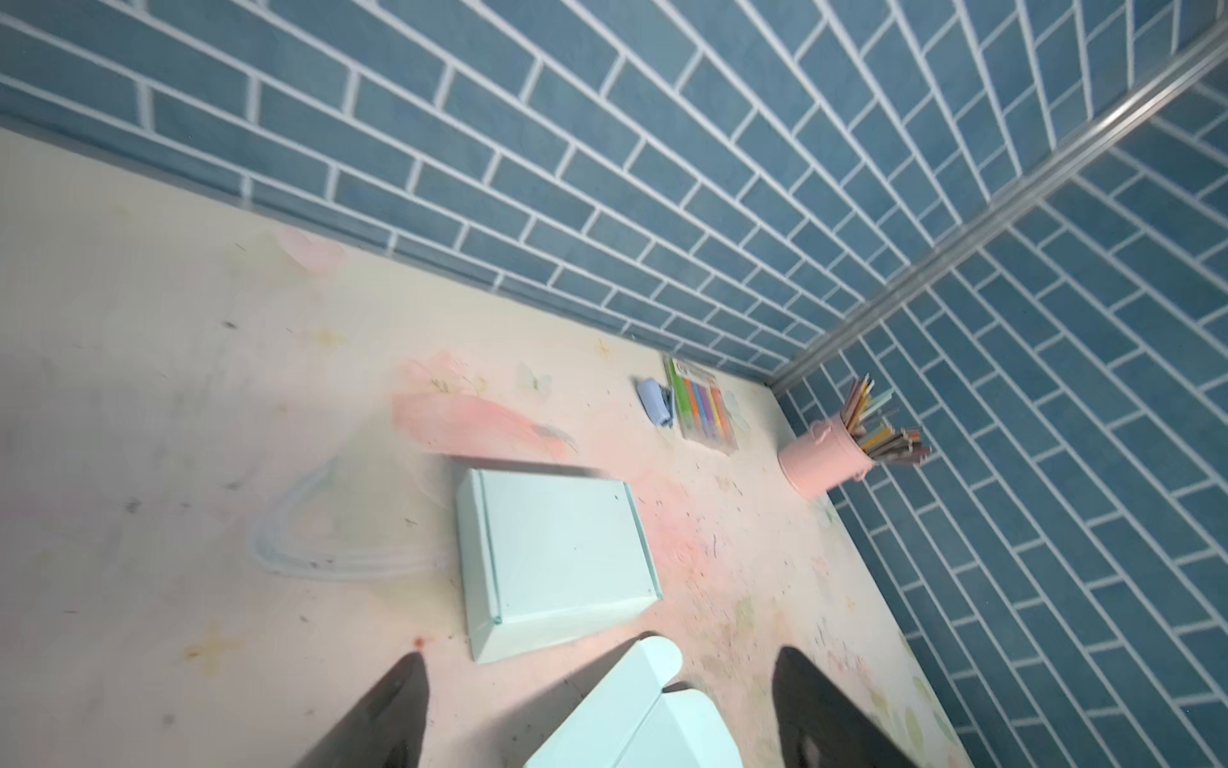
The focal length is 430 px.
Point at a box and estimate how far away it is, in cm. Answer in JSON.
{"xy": [556, 558], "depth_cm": 32.1}
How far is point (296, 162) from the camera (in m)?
0.392
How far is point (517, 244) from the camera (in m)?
0.517
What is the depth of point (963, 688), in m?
0.659
